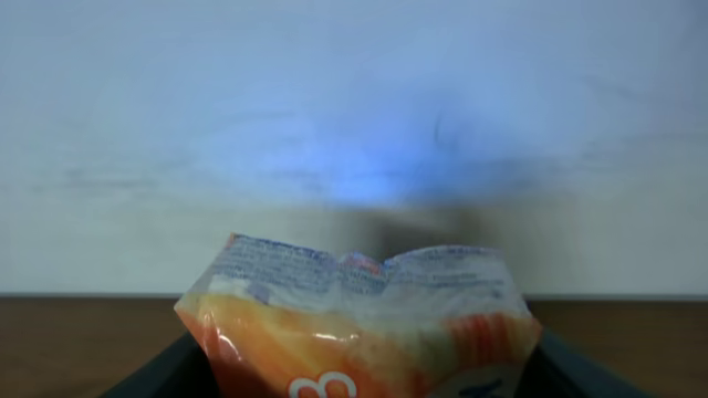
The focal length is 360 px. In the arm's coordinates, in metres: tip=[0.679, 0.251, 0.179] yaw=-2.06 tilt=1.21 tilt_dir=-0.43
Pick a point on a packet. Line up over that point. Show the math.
Packet: pixel (313, 325)
Spot straight below the gripper: (350, 329)
Gap right in the picture ≈ -0.001 m
Gap up in the picture ≈ -0.012 m
Picture right, in the arm's axes = (cos(yaw), sin(yaw)) = (cos(-2.06), sin(-2.06)) = (-0.470, -0.883)
Picture up, in the arm's axes = (-sin(yaw), cos(yaw)) = (0.883, -0.470)
Move = gap right * picture right + gap up * picture up = -0.001 * (-0.470, -0.883) + (-0.012) * (0.883, -0.470) = (-0.010, 0.007) m
New position = tip + move = (0.679, 0.251) + (-0.010, 0.007) = (0.669, 0.258) m
Distance to move = sqrt((-0.010)^2 + 0.007^2) = 0.012 m
Lined up before moving (within 0.02 m)? 0.012 < 0.02, so yes
